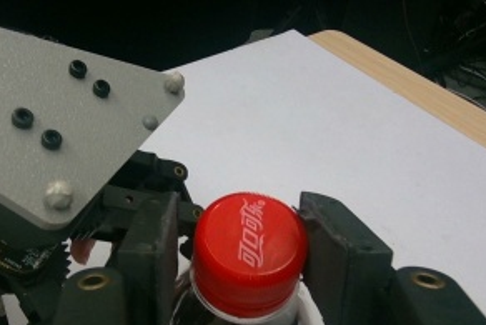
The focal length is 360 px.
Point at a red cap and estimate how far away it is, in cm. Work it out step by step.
Pixel: (248, 257)
Edges: (228, 314), (264, 198)
Apparent span = √((264 - 228)² + (314 - 198)²) = 121 px
Actual span ≈ 3.8 cm
Distance from the camera = focal length × actual span / apparent span = 360 × 3.8 / 121 = 11.3 cm
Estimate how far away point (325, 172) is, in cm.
37.4
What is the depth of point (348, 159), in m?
0.385
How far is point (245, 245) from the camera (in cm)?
10.8
